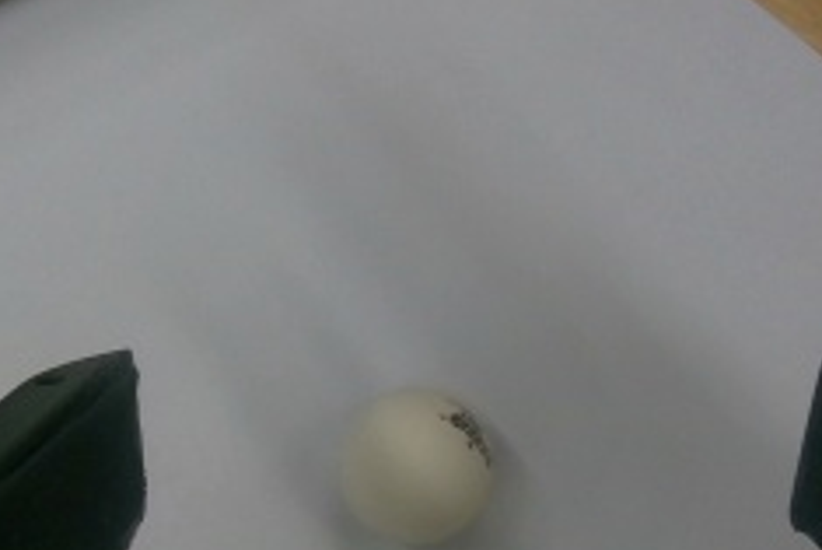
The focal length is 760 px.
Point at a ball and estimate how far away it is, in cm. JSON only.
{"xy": [414, 464], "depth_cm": 18.3}
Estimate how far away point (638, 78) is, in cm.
27.8
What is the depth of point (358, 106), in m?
0.27
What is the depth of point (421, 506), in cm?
18.3
